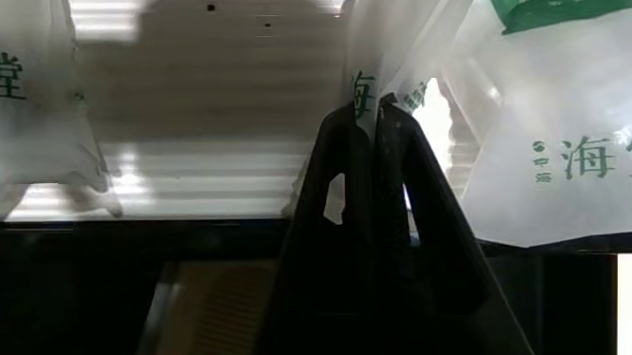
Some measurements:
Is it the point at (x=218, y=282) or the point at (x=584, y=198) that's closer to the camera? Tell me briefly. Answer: The point at (x=584, y=198) is in front.
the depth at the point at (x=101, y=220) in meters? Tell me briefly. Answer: Roughly 0.141 m from the viewpoint.
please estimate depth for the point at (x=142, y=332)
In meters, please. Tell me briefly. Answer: I'd say 0.196 m.
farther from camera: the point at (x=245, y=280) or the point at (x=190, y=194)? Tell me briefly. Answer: The point at (x=245, y=280) lies farther out.
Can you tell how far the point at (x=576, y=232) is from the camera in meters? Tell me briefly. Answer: Roughly 0.139 m from the viewpoint.
